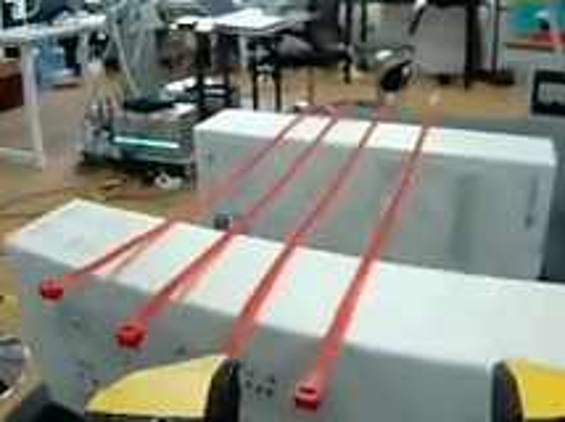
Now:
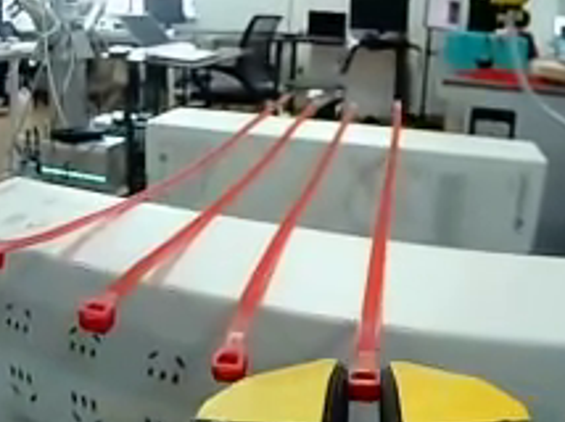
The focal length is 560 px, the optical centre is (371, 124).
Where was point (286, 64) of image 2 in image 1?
[356, 24]
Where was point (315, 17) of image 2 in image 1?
out of view
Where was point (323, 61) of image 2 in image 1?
[393, 20]
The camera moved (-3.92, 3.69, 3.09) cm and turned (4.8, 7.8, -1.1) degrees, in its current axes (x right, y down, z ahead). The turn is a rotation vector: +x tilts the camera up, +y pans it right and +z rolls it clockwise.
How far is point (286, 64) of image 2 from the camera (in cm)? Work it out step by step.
Match in image 1: (356, 24)
Lens distortion: small
With the camera's turn undone = (356, 24) rotated by (-4.8, -7.8, 1.1) degrees = (281, 70)
Shift in y = 70 - 64 = 6 px, too small to triangulate
Depth ≈ 520.1 cm
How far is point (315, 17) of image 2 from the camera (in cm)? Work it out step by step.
Match in image 1: out of view, so can't triangulate
Depth ≈ 491.1 cm
